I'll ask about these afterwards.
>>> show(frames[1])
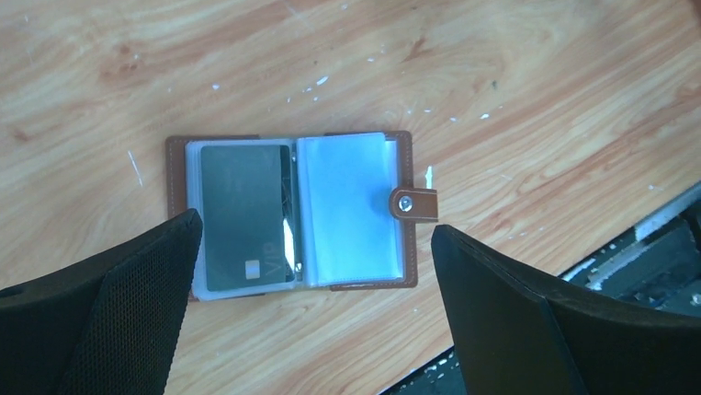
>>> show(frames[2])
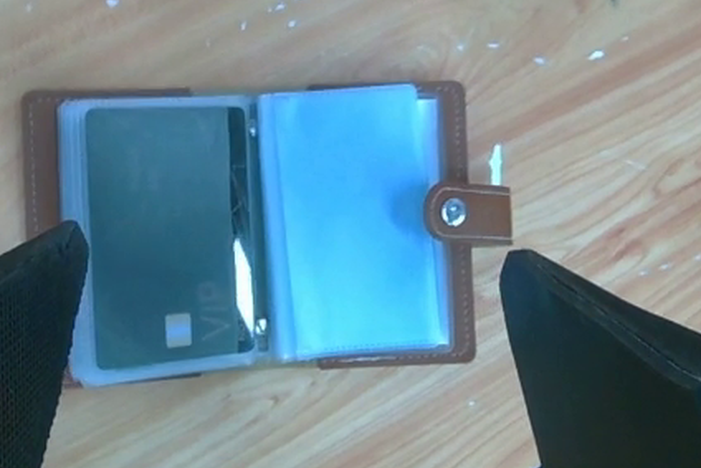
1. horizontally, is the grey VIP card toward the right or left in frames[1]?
left
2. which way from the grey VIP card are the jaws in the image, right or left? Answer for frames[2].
right
